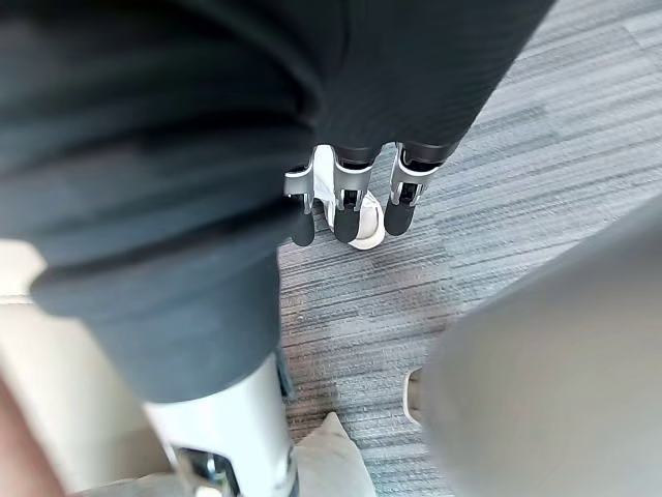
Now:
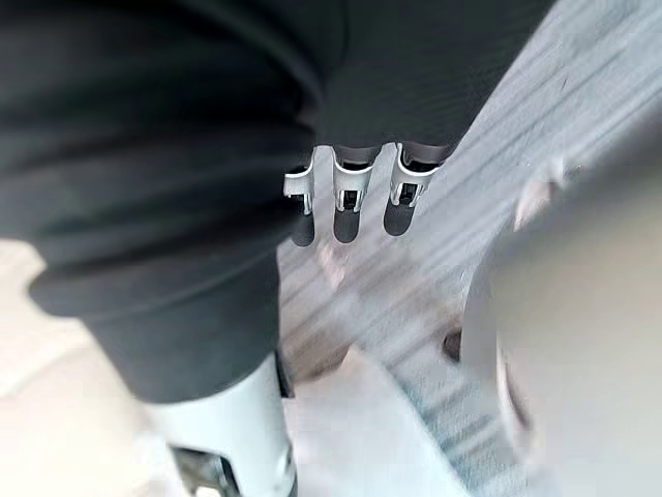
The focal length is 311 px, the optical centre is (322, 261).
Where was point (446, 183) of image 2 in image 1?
[521, 167]
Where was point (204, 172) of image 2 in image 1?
on the gripper
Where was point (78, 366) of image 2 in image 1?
hidden
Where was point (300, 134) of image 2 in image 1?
on the gripper
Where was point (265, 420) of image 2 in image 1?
on the gripper
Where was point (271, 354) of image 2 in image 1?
on the gripper
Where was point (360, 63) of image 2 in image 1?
on the gripper
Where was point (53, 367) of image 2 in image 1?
hidden
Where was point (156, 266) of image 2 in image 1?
on the gripper
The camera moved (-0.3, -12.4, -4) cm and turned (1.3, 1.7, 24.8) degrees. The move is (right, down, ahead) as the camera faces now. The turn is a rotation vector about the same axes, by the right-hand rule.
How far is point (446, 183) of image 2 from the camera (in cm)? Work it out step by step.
In image 1: (521, 167)
Lens distortion: small
With the camera's turn undone = (521, 167) rotated by (-1.3, -1.7, -24.8) degrees = (452, 105)
Parallax in y = 105 - 183 = -78 px
Pixels from centre = 105 - 261 = -156 px
Depth = (focal length * move down - pixels from centre * move ahead) / parallax = (311 * (-12.4) - (-156) * (-4)) / (-78) = (-3856.4 - 624) / (-78) = -4480.4 / (-78) = 57.4 cm
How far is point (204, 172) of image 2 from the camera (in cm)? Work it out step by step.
In image 1: it moves with the camera, so can't triangulate
Estimated depth ~ 4.9 cm
